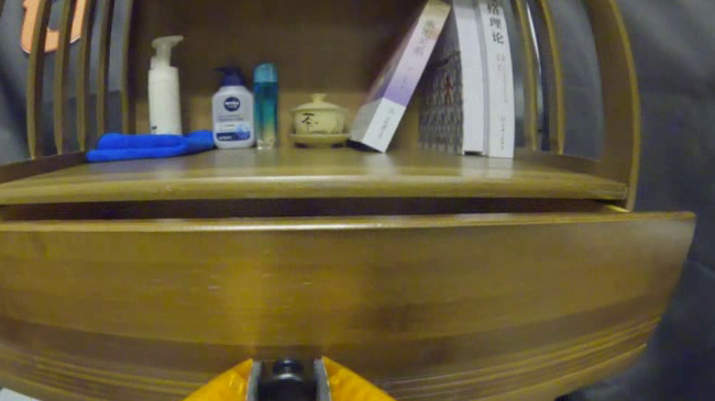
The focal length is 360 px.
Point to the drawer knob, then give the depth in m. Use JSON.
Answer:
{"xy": [287, 380], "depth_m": 0.121}

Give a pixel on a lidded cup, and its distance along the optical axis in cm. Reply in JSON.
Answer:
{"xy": [319, 119], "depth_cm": 45.1}

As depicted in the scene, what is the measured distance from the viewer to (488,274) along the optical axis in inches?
6.03

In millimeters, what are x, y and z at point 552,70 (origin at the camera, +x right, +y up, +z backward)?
(212, 155, -303)

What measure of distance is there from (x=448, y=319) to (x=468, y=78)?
334mm

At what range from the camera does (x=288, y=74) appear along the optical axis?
1.645ft

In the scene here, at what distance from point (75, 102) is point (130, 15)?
0.22 metres

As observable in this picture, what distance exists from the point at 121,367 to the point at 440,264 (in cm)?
17.2

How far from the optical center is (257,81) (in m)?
0.46

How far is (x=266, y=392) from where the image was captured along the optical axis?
11.9cm

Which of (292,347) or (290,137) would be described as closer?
(292,347)

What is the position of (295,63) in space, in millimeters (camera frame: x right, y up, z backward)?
(-85, 243, -499)

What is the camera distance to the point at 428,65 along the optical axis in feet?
1.56

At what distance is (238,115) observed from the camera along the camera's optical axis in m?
0.47

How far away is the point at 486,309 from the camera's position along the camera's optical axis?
0.519 ft

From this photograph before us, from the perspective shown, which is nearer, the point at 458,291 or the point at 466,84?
the point at 458,291

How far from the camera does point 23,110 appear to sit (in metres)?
0.68

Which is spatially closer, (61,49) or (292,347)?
(292,347)

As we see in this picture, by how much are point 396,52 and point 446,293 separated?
38.7 centimetres

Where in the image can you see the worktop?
[289, 179]
